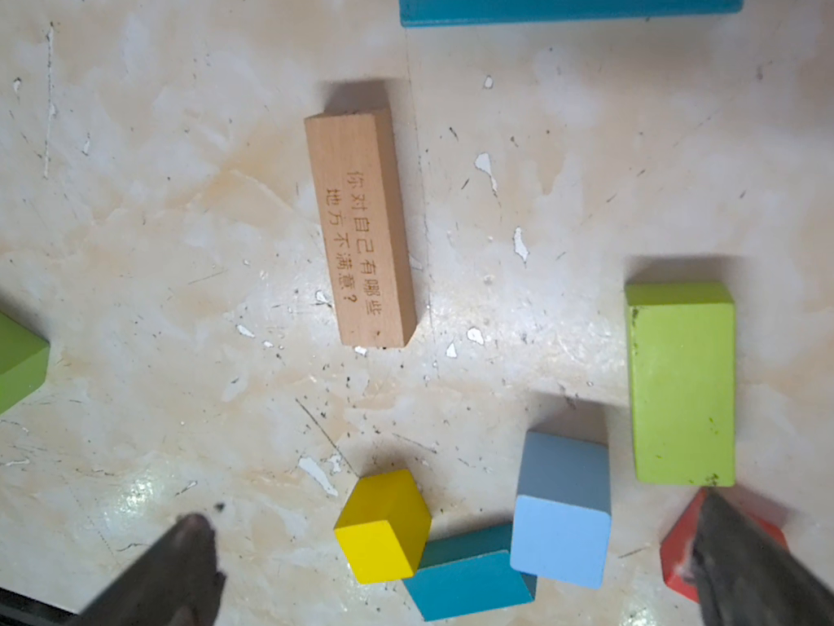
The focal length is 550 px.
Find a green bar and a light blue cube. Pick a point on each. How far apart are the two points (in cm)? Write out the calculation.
Green bar: pixel (679, 315), depth ≈ 16.3 cm
Light blue cube: pixel (565, 471), depth ≈ 18.6 cm
Difference in the image plane ≈ 6.1 cm
Depth difference = 18.6 − 16.3 = 2.3 cm
Total distance = √(difference in the image plane² + depth difference²) = √(6.1² + 2.3²) = 6.5 cm
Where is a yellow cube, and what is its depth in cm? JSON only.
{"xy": [386, 518], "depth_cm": 20.1}
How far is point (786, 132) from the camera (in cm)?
15.6
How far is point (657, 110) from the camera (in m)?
0.162
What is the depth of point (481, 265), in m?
0.190
